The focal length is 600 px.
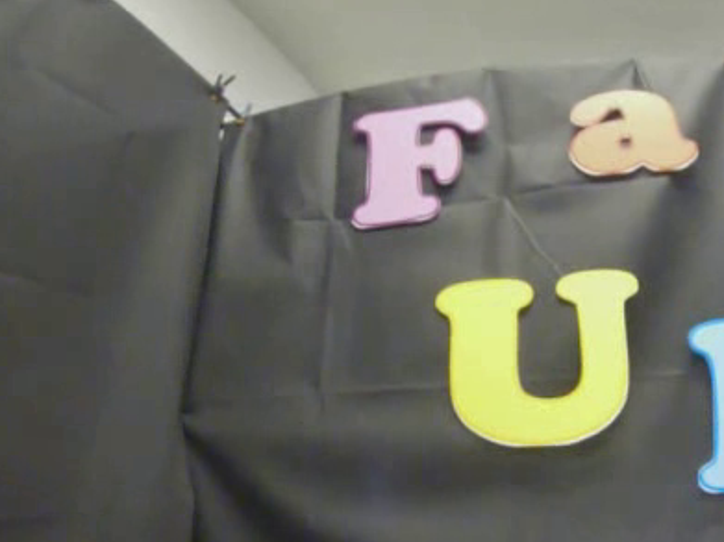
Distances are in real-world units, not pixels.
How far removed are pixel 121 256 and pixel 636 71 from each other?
3.898 feet

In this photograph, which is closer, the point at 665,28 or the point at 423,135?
the point at 423,135

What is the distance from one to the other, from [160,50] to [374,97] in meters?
0.548

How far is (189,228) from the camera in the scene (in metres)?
1.272

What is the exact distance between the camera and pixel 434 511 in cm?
89.2

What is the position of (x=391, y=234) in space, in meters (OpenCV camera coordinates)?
(0.058, -0.086, 1.198)

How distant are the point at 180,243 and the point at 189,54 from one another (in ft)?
4.757

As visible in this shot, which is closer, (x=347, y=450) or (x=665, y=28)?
(x=347, y=450)

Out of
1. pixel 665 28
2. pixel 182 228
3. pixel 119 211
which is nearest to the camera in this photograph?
pixel 119 211

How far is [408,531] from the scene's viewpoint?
2.907ft

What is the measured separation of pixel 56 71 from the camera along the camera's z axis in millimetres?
1018

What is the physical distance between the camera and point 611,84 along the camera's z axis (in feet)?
4.003

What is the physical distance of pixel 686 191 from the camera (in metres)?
1.019

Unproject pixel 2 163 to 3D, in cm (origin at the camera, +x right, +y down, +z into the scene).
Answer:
(-60.7, -25.1, 87.4)

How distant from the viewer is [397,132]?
134.4 centimetres

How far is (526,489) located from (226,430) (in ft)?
1.855

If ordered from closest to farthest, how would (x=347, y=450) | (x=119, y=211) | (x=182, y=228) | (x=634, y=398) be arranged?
(x=634, y=398) → (x=347, y=450) → (x=119, y=211) → (x=182, y=228)

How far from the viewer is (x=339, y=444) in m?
0.984

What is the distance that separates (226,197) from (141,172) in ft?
0.774

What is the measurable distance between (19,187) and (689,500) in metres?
1.256

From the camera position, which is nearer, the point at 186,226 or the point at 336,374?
the point at 336,374

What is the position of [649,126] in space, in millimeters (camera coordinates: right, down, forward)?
(577, -380, 1120)

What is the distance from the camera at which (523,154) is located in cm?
119.2
